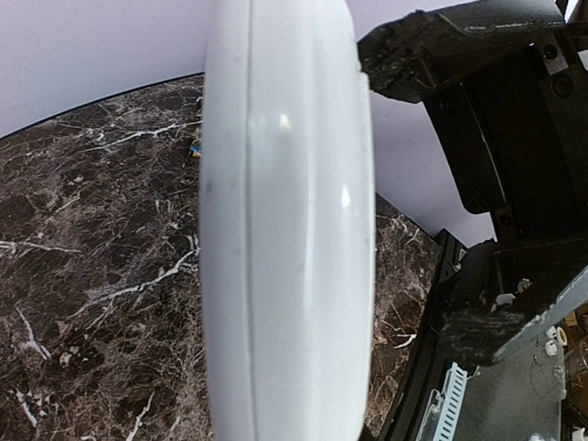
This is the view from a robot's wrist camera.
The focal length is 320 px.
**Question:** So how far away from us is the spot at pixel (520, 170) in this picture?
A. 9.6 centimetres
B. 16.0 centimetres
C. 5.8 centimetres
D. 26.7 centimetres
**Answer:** A. 9.6 centimetres

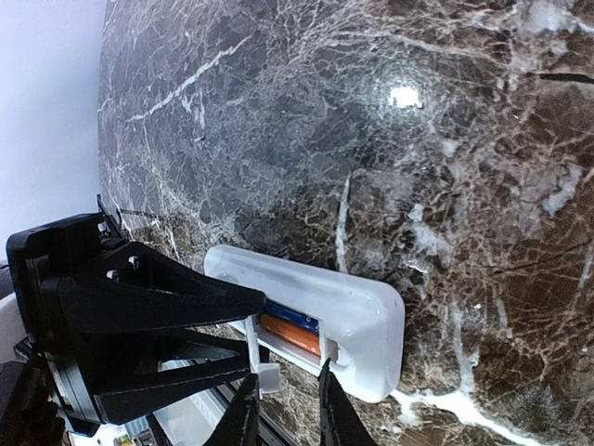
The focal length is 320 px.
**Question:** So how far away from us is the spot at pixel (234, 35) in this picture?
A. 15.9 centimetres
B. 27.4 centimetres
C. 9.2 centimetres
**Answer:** A. 15.9 centimetres

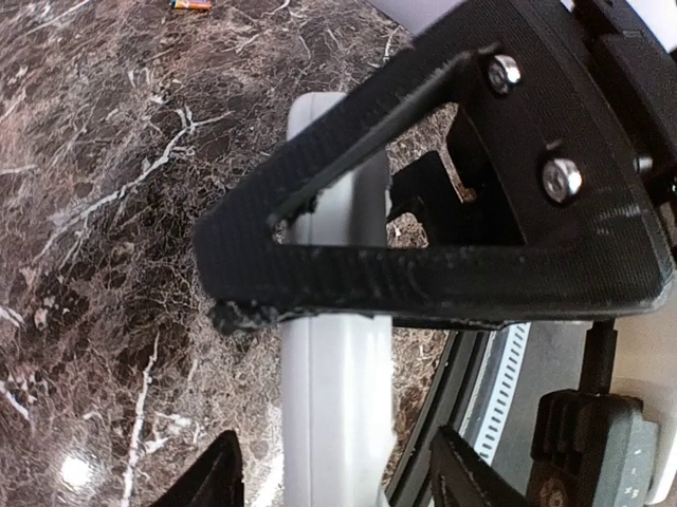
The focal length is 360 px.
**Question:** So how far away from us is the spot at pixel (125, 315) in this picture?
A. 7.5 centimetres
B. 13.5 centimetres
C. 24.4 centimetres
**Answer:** C. 24.4 centimetres

